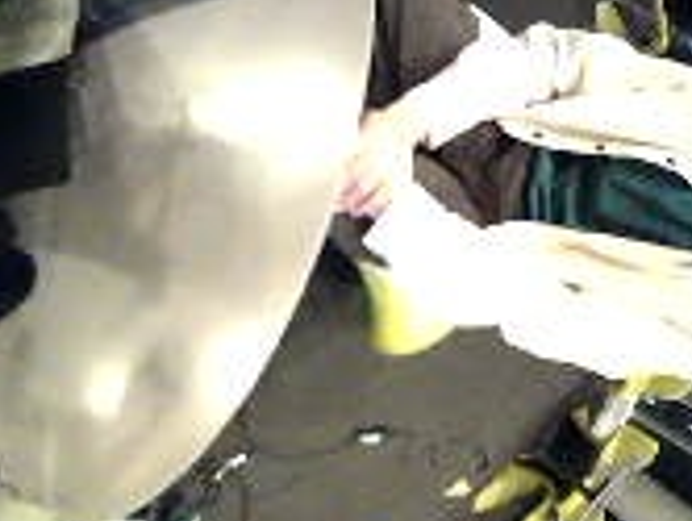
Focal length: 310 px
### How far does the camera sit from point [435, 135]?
0.397 m from the camera.

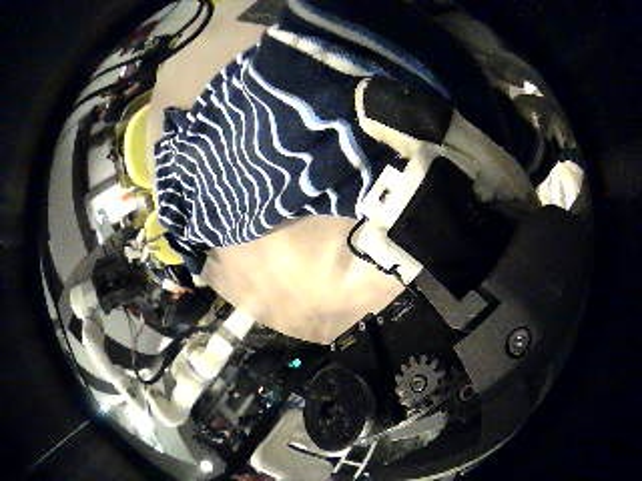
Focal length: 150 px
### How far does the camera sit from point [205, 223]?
0.193 m from the camera.

